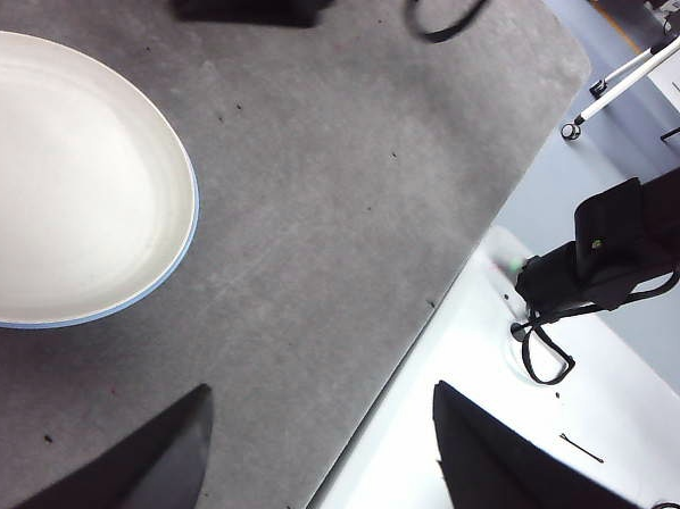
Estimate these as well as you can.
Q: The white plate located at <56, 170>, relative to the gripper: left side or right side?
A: Left, as far as I can tell.
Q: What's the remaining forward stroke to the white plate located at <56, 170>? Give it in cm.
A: About 21.5 cm, forward only.
